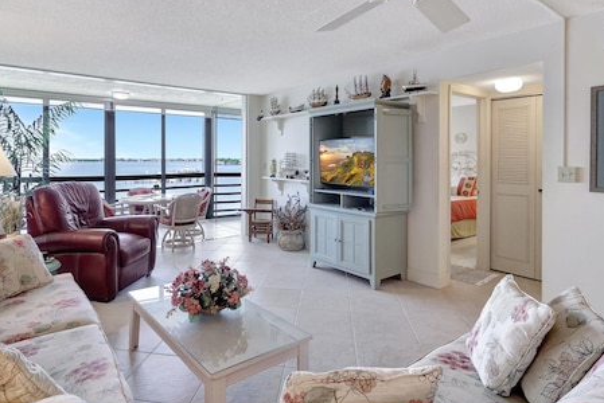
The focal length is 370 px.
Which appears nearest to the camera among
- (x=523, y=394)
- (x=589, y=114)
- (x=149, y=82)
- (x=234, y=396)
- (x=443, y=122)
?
(x=523, y=394)

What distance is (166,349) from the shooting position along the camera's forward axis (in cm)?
251

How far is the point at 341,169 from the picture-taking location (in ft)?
14.3

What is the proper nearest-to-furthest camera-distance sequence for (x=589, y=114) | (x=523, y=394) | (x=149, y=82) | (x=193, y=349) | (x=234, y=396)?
(x=523, y=394), (x=193, y=349), (x=234, y=396), (x=589, y=114), (x=149, y=82)

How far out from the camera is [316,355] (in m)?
2.52

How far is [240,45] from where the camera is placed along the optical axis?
3295mm

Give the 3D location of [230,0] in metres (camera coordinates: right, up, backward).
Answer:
(-0.48, 1.35, -2.33)

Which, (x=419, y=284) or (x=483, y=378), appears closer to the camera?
(x=483, y=378)

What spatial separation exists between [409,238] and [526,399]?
2.73m

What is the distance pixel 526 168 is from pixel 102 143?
6424mm

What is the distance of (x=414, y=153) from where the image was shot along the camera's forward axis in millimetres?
4027

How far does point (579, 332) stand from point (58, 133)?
6.71 meters

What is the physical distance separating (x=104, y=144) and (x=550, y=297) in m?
6.62

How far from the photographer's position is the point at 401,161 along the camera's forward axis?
3.93 metres

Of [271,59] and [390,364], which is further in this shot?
[271,59]

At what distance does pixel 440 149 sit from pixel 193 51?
8.71 feet

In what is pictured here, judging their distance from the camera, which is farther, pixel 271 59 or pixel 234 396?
pixel 271 59

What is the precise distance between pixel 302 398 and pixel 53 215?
10.8ft

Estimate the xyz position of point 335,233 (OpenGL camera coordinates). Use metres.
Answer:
(0.35, -0.33, -4.26)

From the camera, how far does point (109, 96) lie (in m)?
6.13

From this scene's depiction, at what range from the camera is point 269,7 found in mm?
2459

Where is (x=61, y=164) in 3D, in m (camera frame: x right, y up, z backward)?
(-3.90, 0.60, -5.60)

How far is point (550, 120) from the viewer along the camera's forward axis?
10.1 feet
